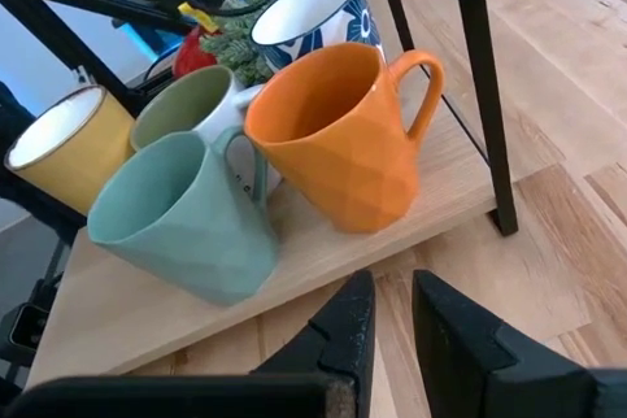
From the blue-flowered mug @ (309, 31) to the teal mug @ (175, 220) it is 14.1 cm.
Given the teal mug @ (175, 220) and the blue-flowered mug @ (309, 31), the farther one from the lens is the blue-flowered mug.
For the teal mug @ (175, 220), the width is 11.1 cm.
